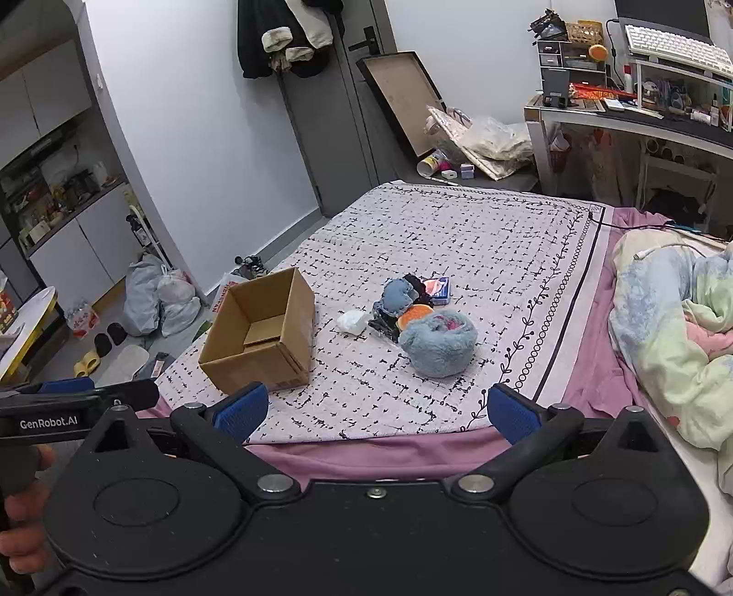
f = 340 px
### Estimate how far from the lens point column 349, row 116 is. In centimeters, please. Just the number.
147.7

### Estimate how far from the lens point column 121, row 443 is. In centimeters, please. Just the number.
6.8

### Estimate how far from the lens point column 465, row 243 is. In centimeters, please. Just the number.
67.0

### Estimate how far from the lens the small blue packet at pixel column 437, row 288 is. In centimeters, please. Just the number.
54.8

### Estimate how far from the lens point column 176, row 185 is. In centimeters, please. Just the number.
128.9

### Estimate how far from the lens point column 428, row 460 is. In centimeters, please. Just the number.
35.1

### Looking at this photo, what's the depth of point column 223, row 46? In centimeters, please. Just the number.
118.9

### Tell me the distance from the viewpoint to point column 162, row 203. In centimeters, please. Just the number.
125.9

